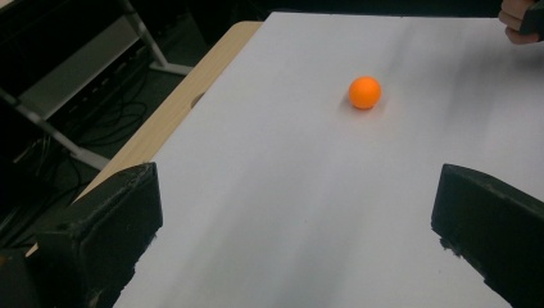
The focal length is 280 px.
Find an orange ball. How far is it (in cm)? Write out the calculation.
Location: (365, 89)
Edges: (365, 76), (365, 108)
Apparent span = 108 - 76 = 32 px
Real span ≈ 4.0 cm
Depth = focal length × real span / apparent span = 280 × 4.0 / 32 = 35.0 cm
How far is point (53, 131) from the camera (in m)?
1.354
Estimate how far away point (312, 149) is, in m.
0.350
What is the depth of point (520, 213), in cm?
6.0
